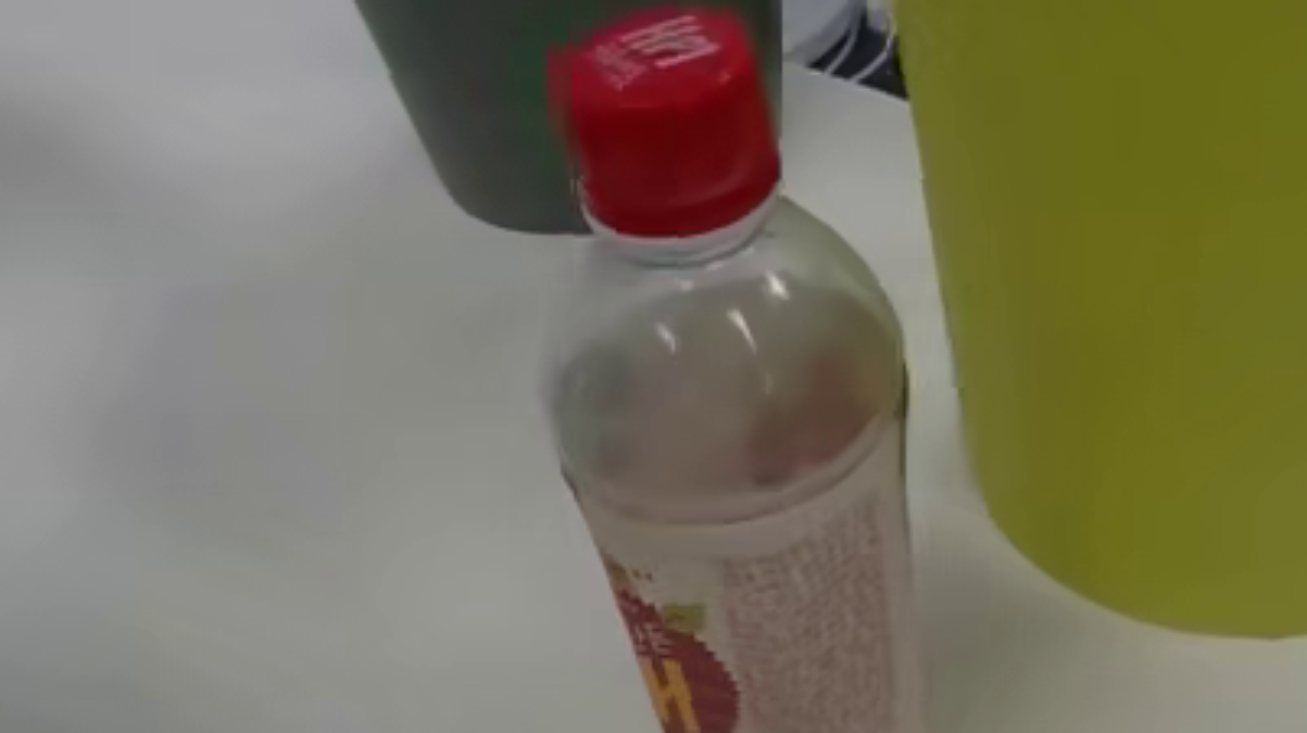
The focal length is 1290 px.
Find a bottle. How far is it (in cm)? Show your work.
Pixel: (728, 408)
Endpoints: (561, 457), (900, 439)
Size in the image = √((900 − 561)² + (457 − 439)²) = 339 px
True size ≈ 6.0 cm
Depth = focal length × true size ÷ size in the image = 1290 × 6.0 ÷ 339 = 22.8 cm
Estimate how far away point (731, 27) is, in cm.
18.9
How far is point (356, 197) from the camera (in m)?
0.574
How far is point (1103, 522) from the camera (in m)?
0.333
